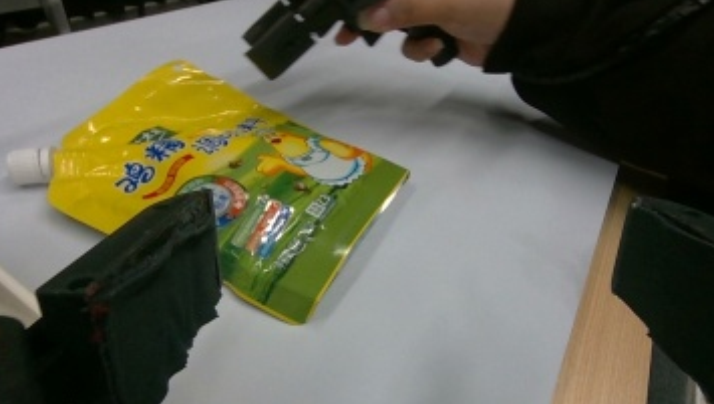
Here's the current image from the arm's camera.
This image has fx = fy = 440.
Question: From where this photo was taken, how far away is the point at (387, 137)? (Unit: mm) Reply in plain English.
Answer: It's 338 mm away.

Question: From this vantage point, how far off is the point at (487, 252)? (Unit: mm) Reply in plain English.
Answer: I'd say 251 mm.

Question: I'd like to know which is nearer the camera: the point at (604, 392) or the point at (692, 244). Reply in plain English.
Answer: Pretty sure it's the point at (692, 244).

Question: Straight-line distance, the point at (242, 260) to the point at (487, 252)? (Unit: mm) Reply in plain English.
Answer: About 137 mm, straight-line.

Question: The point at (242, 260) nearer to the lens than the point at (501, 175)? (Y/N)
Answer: Y

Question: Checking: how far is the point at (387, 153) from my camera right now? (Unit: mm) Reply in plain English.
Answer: Somewhere near 320 mm.

